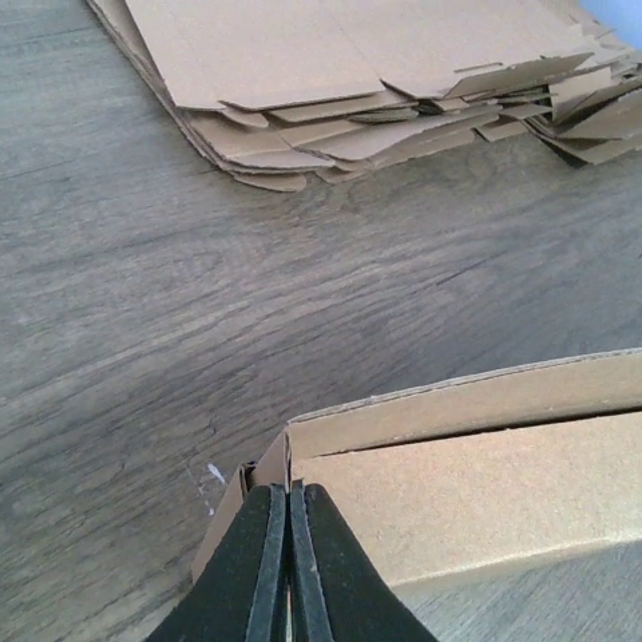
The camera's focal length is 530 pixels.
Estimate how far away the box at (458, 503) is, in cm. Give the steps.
Actual span ≈ 4.4 cm
Endpoints: (435, 384), (474, 580)
Apparent span = √((474 - 435)² + (580 - 384)²) = 200 px
Depth = focal length × actual span / apparent span = 530 × 4.4 / 200 = 11.7 cm
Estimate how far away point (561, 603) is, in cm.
24.6
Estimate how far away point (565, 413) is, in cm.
13.5
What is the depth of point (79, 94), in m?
0.366
